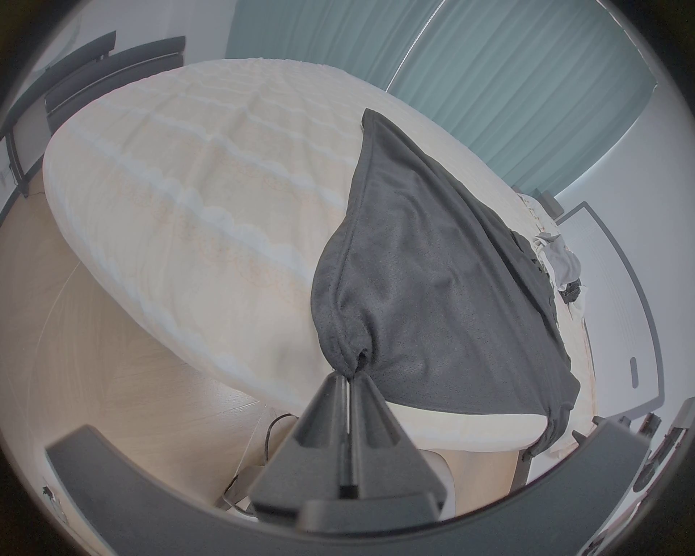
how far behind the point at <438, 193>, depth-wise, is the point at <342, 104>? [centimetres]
8.7 cm
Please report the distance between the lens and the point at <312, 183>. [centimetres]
15.7 cm
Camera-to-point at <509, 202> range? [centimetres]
60.8 cm
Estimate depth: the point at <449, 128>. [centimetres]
110.9 cm
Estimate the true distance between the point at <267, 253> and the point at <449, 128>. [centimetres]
174.7 cm
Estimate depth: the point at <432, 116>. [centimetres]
108.7 cm
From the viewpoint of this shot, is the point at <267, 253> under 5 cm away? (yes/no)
No
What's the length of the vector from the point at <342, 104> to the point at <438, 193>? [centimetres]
30.1 cm
